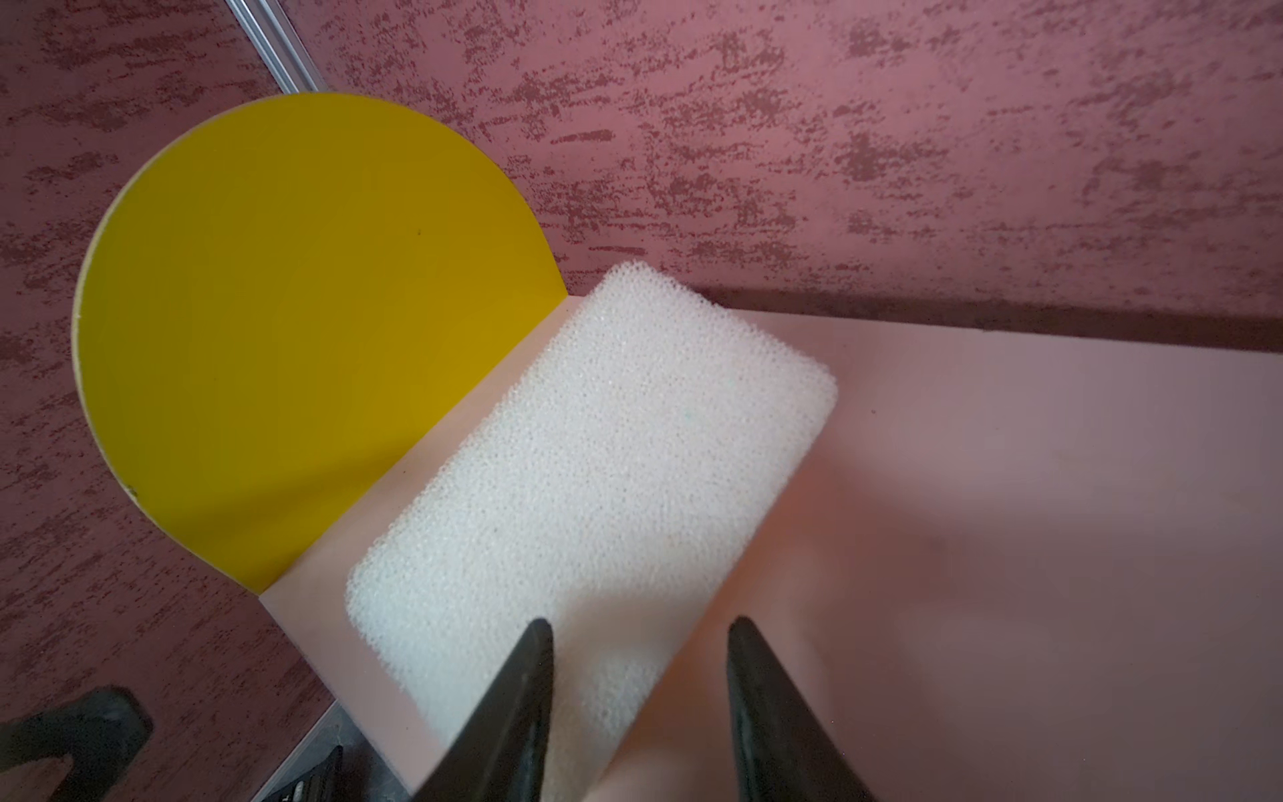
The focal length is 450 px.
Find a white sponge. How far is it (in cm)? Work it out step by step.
Location: (590, 513)
Edges: (463, 444), (708, 602)
Apparent span = √((708 - 463)² + (602 - 444)²) = 292 px
True span ≈ 7.2 cm
Distance from the camera = focal length · true span / apparent span = 450 · 7.2 / 292 = 11.1 cm
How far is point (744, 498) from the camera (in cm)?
10.5
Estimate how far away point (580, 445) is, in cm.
11.5
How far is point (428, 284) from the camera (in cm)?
20.9
